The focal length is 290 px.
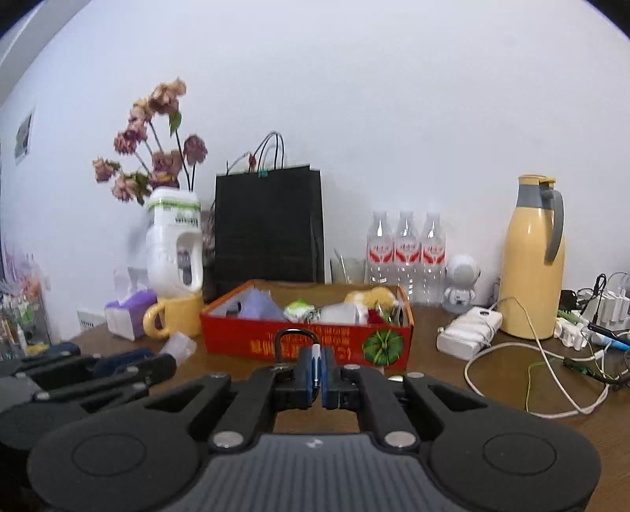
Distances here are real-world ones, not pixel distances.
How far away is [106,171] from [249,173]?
43.0cm

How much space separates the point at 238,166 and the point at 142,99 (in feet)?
1.073

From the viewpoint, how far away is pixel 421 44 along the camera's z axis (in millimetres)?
542

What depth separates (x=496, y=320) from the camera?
46.0 centimetres

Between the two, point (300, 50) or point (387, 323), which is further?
point (300, 50)

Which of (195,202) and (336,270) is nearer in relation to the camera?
(195,202)

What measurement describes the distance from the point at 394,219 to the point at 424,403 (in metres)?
0.665

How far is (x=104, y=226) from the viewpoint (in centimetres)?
93.6

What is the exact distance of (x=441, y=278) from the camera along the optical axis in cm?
65.2

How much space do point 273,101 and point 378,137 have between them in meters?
0.302

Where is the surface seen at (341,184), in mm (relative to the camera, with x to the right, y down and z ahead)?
(66, -249, 697)

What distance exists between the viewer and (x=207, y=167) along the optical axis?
0.770 meters

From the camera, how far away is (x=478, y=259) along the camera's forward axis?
2.149 ft

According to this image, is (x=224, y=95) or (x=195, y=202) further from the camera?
(x=224, y=95)

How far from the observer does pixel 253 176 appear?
642 millimetres

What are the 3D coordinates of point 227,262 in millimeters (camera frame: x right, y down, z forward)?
(-215, -54, 696)

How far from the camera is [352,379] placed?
9.9 centimetres
